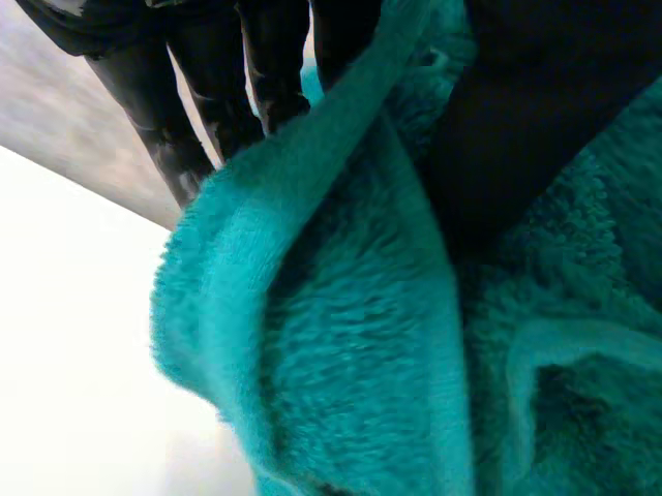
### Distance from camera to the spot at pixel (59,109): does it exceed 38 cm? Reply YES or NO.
YES.

